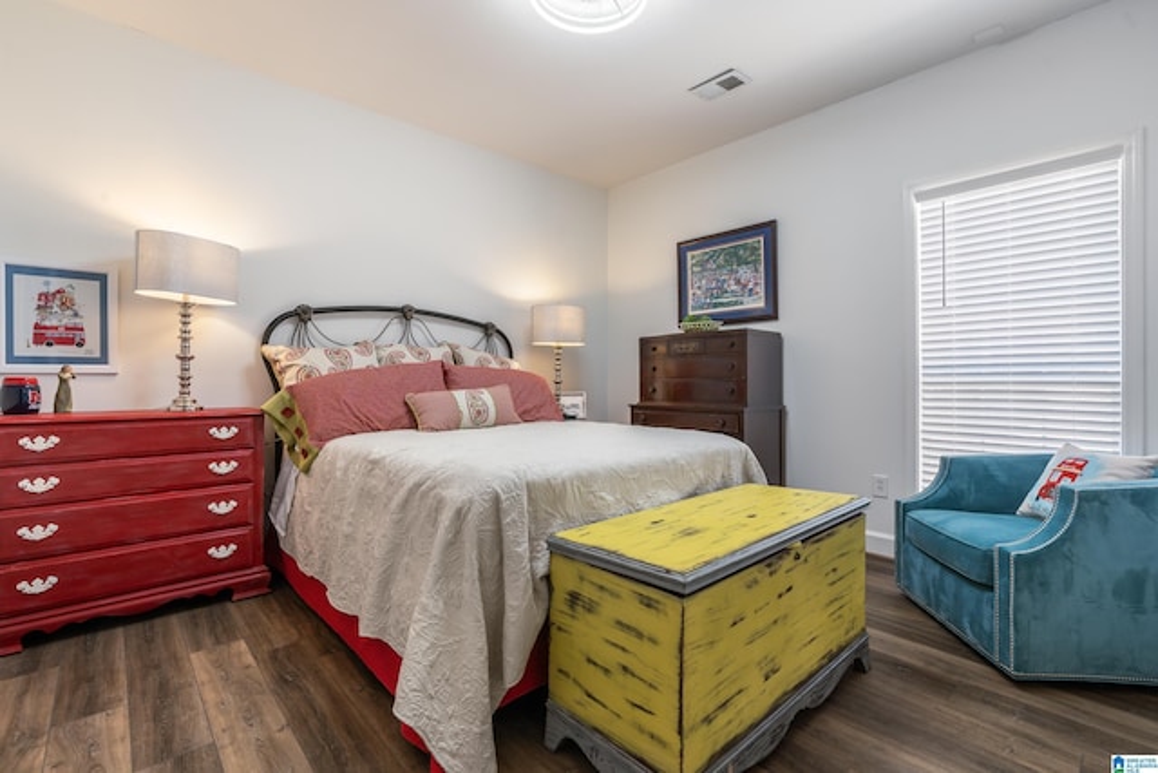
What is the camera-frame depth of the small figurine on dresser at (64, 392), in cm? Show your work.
Edge pixels: (66, 364), (62, 413)
True size parallel to the image plane ≈ 20.0 cm
Size in pixels = √((66 − 62)² + (413 − 364)²) = 49 px
Focal length ≈ 540 px
Distance = focal length × true size / size in pixels = 540 × 20.0 / 49 = 220.4 cm
